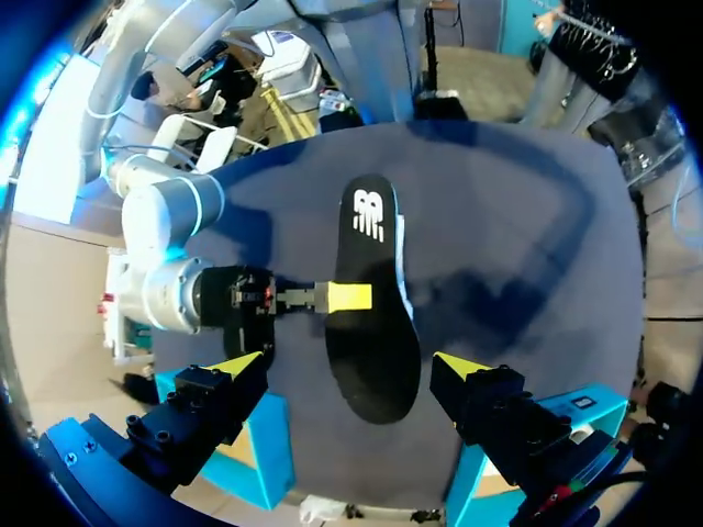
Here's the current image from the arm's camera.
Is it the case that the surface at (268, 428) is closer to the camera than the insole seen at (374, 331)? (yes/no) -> no
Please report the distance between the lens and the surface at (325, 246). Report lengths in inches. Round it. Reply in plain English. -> The camera is separated from the surface at (325, 246) by 19 in.
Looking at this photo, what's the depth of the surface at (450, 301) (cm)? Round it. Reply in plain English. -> In camera coordinates, the surface at (450, 301) has a depth of 40 cm.
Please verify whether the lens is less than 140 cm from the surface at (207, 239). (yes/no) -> yes
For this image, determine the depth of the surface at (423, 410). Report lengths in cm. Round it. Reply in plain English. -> From the lens, the surface at (423, 410) is about 38 cm away.
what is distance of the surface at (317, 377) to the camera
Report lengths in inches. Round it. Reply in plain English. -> The surface at (317, 377) sits 18 in from the camera.
